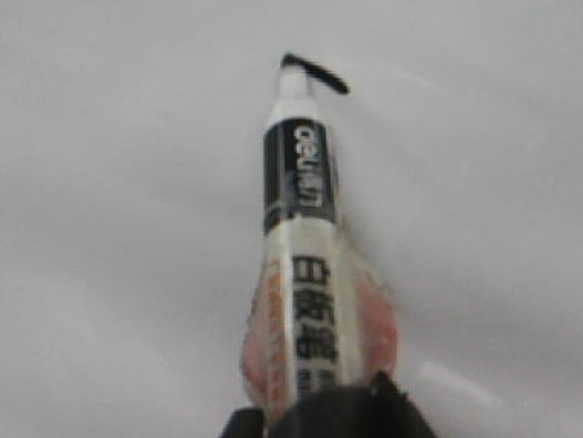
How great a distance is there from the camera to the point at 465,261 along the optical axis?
200 mm

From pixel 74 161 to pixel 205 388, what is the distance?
0.271 ft

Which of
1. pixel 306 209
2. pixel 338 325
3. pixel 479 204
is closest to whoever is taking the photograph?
pixel 338 325

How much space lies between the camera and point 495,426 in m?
0.190

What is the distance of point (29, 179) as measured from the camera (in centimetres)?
24.7

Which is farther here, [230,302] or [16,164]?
[16,164]

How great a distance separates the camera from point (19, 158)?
24.9 centimetres

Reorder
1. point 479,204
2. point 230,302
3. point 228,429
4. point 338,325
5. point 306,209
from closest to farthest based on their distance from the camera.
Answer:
point 228,429 < point 338,325 < point 306,209 < point 479,204 < point 230,302

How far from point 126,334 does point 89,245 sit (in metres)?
0.030

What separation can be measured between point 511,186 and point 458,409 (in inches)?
2.39

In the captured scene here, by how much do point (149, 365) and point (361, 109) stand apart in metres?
0.104

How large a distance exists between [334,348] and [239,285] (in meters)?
0.089

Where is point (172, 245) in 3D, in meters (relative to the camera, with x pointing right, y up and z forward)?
(-0.036, -0.008, 0.230)

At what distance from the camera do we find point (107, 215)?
23.8cm

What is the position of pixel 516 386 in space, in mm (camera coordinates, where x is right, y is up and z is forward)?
(57, -43, 189)

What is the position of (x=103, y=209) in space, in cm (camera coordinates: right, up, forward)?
(-5.9, 0.3, 23.8)

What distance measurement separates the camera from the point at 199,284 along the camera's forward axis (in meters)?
0.226

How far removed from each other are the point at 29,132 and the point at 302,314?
0.143 m

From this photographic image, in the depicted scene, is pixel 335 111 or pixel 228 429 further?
pixel 335 111

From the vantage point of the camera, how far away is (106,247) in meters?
0.236

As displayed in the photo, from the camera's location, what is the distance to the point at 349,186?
0.704 feet

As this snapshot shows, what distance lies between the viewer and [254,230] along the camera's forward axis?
22.4 cm
